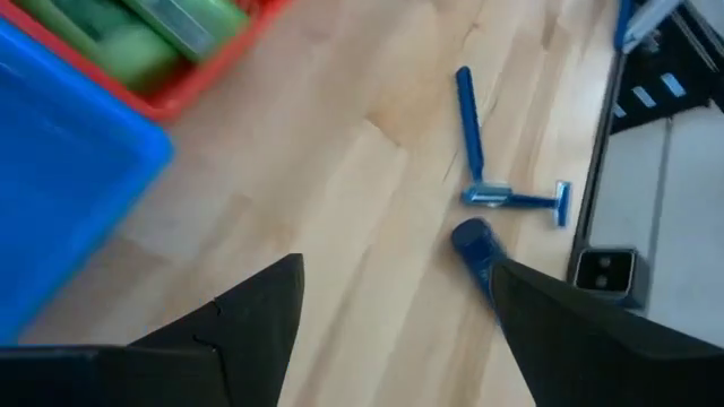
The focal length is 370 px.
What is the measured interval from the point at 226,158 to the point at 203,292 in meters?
0.075

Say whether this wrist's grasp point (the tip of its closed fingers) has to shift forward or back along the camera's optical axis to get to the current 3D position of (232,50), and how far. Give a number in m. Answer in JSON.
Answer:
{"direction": "forward", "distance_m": 0.053}

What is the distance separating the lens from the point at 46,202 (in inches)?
6.50

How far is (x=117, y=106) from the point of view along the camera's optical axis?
137 mm

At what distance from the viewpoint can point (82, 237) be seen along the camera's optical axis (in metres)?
0.126

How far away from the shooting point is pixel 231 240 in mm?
205

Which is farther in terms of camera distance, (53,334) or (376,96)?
(376,96)

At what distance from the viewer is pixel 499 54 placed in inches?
13.50

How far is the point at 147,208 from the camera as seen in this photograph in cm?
18.7

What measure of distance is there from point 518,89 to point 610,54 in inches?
7.70

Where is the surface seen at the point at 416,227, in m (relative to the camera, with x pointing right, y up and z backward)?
(0.038, -0.015, -0.267)

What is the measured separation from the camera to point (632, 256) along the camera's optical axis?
297 mm

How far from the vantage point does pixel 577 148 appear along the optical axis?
37.8 centimetres

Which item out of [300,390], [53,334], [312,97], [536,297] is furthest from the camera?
[312,97]

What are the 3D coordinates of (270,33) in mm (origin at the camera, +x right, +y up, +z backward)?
(-61, 112, -236)

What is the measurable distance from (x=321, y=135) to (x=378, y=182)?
5.1 centimetres

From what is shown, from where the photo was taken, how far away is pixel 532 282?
0.086 m

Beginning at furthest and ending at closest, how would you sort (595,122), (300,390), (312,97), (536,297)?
1. (595,122)
2. (312,97)
3. (300,390)
4. (536,297)

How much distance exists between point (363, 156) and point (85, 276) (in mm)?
169

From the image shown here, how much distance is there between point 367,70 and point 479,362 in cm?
23.3

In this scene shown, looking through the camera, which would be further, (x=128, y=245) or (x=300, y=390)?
(x=300, y=390)

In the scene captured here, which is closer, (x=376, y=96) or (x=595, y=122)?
(x=376, y=96)

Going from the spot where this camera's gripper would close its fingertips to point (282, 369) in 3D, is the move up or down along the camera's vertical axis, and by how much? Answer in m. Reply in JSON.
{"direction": "down", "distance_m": 0.020}

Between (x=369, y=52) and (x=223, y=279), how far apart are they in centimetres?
18.8

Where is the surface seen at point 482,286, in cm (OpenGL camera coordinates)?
(8.7, -5.9, -27.0)

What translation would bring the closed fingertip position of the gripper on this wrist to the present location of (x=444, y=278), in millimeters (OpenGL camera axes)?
(48, -34, -162)

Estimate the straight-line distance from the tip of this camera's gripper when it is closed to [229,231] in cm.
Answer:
12.9
